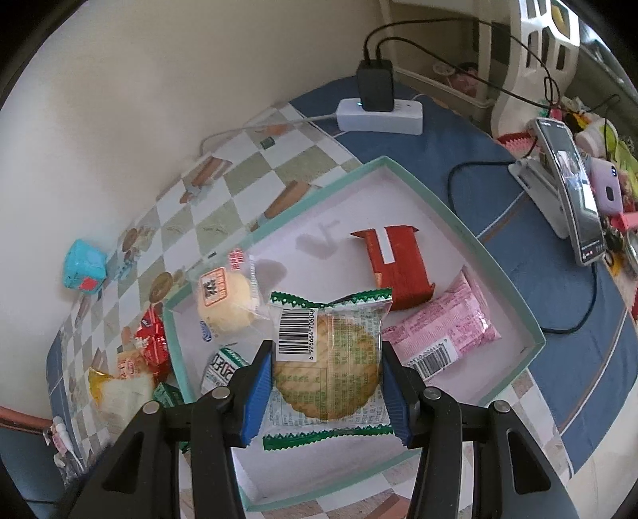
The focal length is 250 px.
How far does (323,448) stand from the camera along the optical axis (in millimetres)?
171

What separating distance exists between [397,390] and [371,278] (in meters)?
0.138

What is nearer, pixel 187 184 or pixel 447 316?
pixel 447 316

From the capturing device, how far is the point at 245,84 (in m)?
0.296

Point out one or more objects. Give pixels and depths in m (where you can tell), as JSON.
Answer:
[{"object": "green-and-white packet", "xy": [221, 365], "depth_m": 0.189}, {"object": "clear green-edged cracker packet", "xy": [329, 359]}, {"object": "phone", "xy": [574, 188]}, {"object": "red packet", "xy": [399, 272], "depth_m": 0.180}, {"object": "teal cube", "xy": [86, 270]}, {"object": "pink packet", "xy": [443, 331], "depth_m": 0.147}]

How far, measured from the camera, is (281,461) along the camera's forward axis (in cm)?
17.3

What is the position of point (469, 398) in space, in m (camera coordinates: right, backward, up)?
(0.117, -0.155, -0.094)

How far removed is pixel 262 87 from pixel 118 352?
493 mm

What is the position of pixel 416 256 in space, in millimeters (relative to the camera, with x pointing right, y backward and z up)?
(72, -179, 19)

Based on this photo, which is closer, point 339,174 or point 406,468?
point 406,468

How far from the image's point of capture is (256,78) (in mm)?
295

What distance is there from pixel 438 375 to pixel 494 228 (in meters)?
0.152

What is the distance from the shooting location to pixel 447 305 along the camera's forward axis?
0.154 meters

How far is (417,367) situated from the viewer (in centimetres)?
14.6

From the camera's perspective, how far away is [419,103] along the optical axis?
246 mm

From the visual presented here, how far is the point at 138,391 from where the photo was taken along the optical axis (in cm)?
20.4

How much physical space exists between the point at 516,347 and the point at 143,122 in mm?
554
